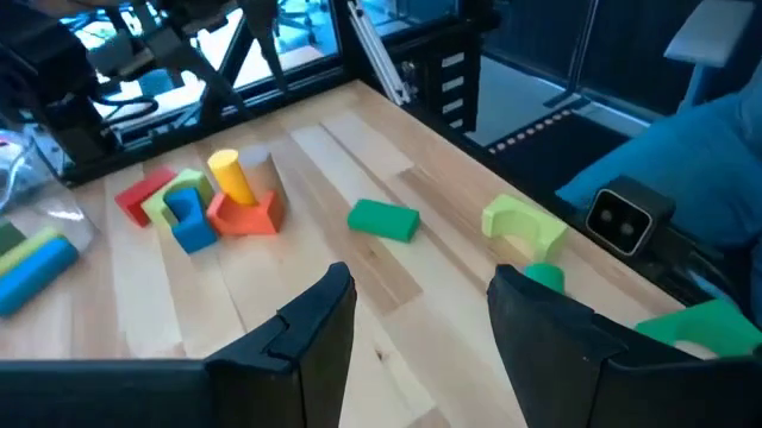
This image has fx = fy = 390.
How far is the yellow cylinder laterally from where the fingertips are?
Answer:
160 millimetres to the left
Is the green block at 387,220 inside 410 millimetres of the manipulator's finger tips?
Answer:
yes
how far left or right do the fingers have to go to be in line with the blue block at 27,278
Answer:
324 millimetres to the left
How far away along the pointing direction is the blue block at 27,278 from the gripper fingertips?
Answer:
199 millimetres
Approach-axis distance from fingertips to the yellow cylinder, please.
Answer:
253 millimetres
